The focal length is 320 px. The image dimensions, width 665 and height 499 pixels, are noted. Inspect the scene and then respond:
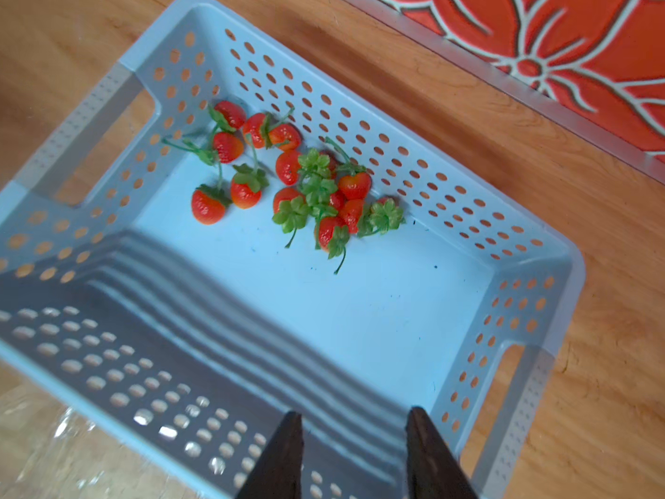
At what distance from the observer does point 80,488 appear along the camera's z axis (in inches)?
9.12

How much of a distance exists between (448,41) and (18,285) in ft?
1.342

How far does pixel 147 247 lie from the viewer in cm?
26.0

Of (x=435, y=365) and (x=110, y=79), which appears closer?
(x=110, y=79)

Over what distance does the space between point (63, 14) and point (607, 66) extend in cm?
49.6

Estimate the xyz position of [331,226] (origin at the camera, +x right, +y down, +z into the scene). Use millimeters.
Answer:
(0, -17, 253)

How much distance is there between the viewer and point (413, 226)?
0.270 meters

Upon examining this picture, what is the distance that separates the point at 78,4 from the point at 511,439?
0.459m

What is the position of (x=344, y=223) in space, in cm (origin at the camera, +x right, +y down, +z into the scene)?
(1.1, -2.0, 25.7)

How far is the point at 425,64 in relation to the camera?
30.7cm

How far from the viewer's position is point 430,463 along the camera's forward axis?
0.230ft

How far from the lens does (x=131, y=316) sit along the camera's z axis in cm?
24.9

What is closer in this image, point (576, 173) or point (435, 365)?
point (435, 365)

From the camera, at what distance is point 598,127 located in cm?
32.4

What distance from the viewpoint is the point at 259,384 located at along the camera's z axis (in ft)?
0.805

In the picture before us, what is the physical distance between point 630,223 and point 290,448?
0.371 m

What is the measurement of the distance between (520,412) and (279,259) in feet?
0.626

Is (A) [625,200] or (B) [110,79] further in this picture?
(A) [625,200]

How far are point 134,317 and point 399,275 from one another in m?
0.205

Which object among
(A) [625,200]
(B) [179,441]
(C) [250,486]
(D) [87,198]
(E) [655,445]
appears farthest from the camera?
(A) [625,200]

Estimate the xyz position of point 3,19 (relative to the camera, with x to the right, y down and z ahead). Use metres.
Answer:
(-0.277, -0.182, 0.290)

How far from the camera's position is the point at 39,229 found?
0.198 meters

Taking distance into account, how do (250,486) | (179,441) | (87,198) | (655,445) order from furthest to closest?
(655,445) → (87,198) → (179,441) → (250,486)
